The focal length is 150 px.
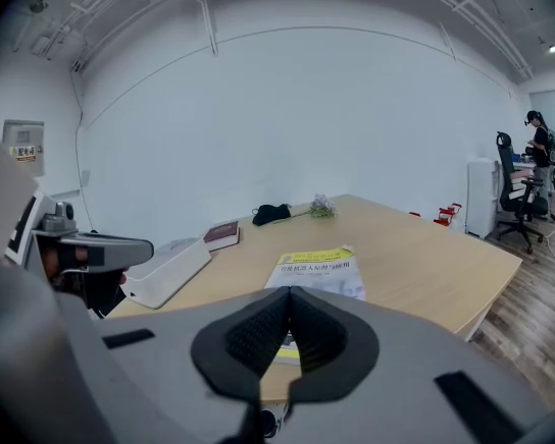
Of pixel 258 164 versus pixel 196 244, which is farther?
pixel 258 164

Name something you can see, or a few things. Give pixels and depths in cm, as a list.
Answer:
- book [312,269]: 31.1 cm

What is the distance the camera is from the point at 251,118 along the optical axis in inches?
36.14

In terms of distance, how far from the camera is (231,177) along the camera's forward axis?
1.028 m

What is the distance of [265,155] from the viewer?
38.87 inches

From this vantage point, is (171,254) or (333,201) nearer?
(171,254)

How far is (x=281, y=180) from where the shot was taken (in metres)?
1.035

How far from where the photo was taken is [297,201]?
1.073 meters

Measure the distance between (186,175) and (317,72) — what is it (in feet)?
3.996

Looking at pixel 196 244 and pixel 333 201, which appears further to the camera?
pixel 333 201

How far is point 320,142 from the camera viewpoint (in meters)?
0.956

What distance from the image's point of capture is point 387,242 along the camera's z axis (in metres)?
0.348

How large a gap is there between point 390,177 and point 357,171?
308 millimetres

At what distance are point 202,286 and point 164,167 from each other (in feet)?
3.504

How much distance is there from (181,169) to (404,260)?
131.3 cm

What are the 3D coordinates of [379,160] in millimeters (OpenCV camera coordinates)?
(770, -471, 977)

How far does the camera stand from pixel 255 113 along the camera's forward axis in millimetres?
908

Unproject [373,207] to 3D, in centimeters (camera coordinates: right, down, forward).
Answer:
(44.9, -6.6, 63.7)
